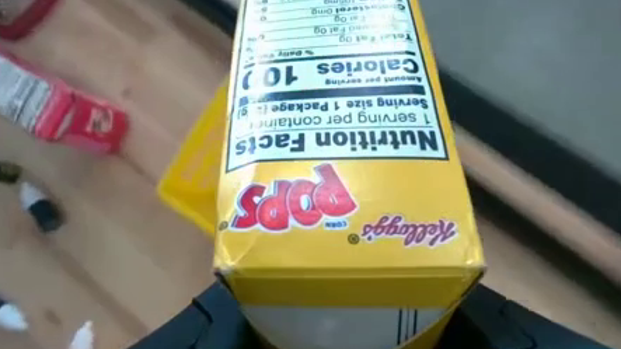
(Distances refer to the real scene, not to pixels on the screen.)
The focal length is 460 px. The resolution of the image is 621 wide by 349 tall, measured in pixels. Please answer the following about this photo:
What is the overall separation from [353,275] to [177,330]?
0.027m

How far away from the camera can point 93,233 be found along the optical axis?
37.5 cm

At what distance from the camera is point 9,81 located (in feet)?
1.059

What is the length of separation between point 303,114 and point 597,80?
1.012m

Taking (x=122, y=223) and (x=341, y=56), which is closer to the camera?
(x=341, y=56)

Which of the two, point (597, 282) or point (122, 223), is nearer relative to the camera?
point (597, 282)

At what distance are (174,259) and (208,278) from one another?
0.032 meters

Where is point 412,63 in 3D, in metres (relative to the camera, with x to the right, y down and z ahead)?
(0.018, -0.019, 0.080)

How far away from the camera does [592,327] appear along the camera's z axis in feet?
1.006

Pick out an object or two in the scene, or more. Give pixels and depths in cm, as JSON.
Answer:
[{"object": "yellow cereal box", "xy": [339, 125], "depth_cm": 7.3}]

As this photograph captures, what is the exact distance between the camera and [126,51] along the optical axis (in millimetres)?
400

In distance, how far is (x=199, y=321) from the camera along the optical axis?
0.220ft

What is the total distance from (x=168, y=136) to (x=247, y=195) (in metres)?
0.333

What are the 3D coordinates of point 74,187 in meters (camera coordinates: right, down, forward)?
(-0.202, 0.011, 0.385)

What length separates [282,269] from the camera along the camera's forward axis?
6.1cm

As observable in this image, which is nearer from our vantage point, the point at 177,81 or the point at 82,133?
the point at 82,133

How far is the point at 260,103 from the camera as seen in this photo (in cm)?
7.6

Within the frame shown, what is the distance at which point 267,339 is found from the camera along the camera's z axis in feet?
0.236
